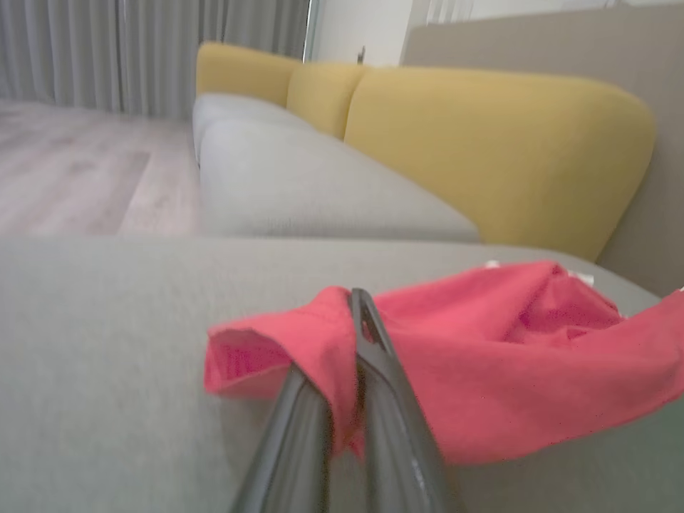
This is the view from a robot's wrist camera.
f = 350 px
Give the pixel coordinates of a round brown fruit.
round brown fruit not found
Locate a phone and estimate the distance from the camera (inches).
phone not found
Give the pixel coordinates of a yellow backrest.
(499, 150)
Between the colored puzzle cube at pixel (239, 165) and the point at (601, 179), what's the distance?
no colored puzzle cube in view
